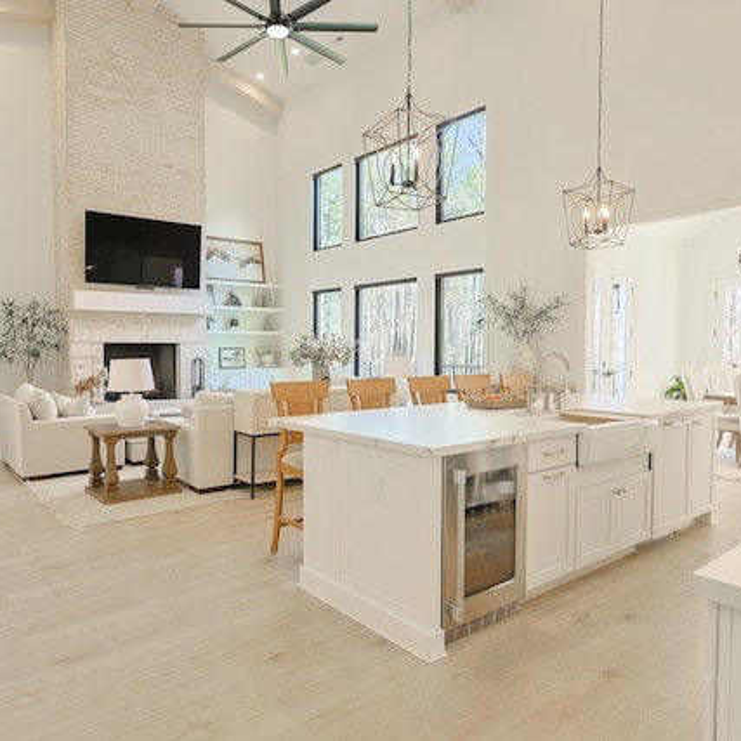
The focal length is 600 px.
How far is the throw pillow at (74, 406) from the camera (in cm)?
587.5
